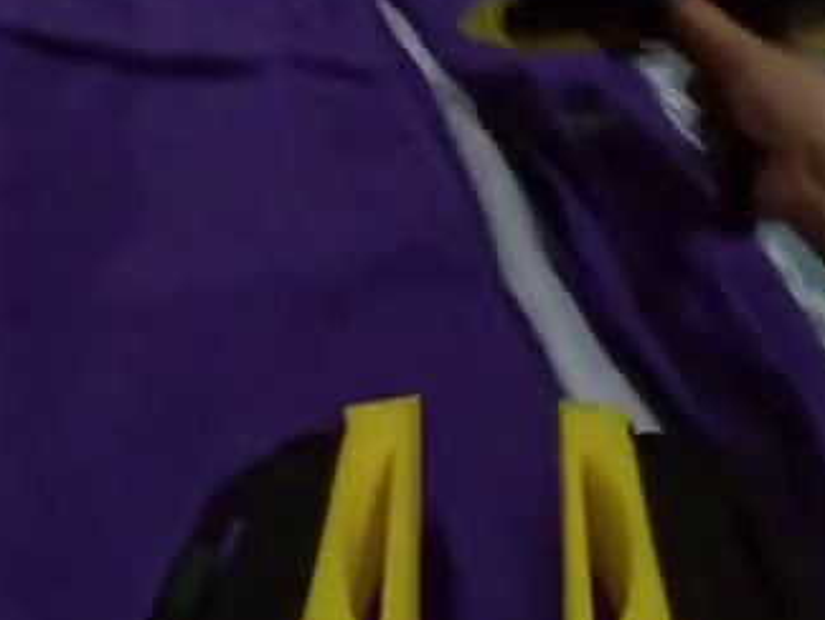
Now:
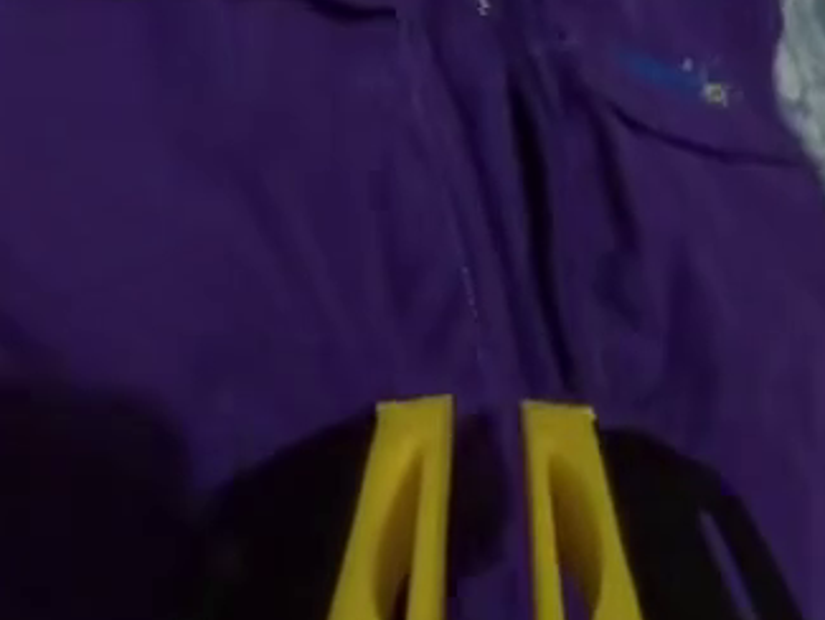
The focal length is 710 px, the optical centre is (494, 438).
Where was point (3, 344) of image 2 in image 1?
[167, 264]
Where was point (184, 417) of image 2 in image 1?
[273, 298]
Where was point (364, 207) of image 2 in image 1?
[353, 191]
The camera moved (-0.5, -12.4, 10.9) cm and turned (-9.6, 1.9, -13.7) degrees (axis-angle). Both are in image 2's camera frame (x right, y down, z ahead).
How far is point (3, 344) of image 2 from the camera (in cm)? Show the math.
Match in image 1: (167, 264)
Lens distortion: too large to triangulate
Depth ≈ 14.0 cm
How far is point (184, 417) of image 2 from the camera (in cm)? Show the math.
Match in image 1: (273, 298)
Lens distortion: too large to triangulate
Depth ≈ 16.7 cm
